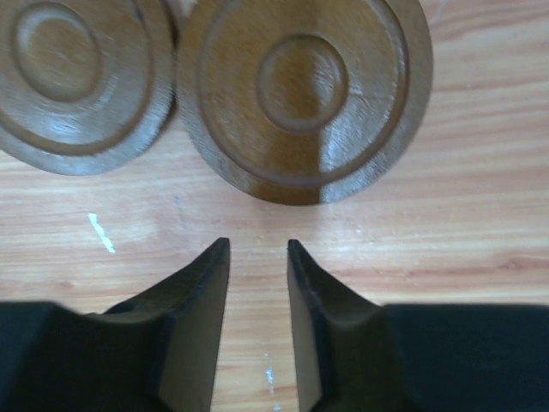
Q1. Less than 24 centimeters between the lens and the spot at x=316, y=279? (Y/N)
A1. Y

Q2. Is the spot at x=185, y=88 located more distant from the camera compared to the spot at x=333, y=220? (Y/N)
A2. N

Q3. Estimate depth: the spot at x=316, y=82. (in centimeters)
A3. around 14.3 centimeters

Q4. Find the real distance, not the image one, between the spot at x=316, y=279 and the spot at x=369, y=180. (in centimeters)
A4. around 7.7 centimeters

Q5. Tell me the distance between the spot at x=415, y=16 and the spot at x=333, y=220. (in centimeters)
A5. around 9.9 centimeters

